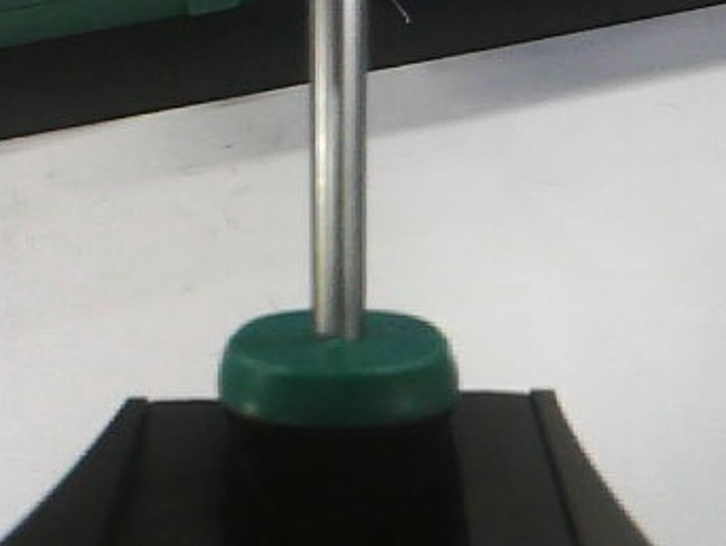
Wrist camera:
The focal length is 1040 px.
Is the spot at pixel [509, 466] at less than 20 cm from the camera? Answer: yes
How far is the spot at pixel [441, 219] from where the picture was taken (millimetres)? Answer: The distance between the lens and the spot at pixel [441, 219] is 668 mm.
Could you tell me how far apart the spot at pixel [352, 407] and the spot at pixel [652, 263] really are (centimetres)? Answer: Straight-line distance, the spot at pixel [352, 407] to the spot at pixel [652, 263]: 58.5 cm.
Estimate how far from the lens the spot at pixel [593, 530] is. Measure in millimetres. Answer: From where the picture was taken, the spot at pixel [593, 530] is about 88 mm away.
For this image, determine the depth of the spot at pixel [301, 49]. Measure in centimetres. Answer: Looking through the camera, the spot at pixel [301, 49] is about 71.9 cm away.
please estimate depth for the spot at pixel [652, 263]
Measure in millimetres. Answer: The spot at pixel [652, 263] sits 659 mm from the camera.
